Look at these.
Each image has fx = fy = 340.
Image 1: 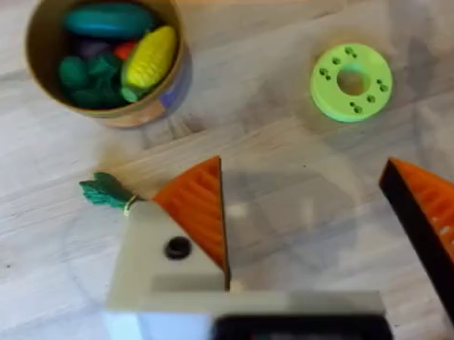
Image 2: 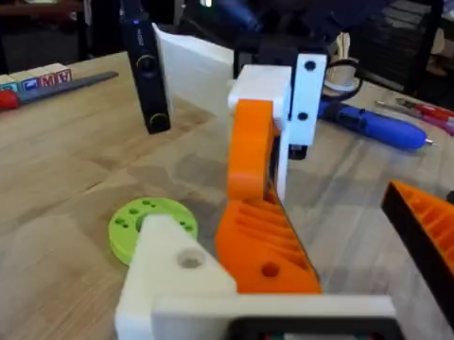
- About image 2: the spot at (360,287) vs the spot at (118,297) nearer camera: The spot at (118,297).
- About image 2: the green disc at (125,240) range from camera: 333 millimeters.
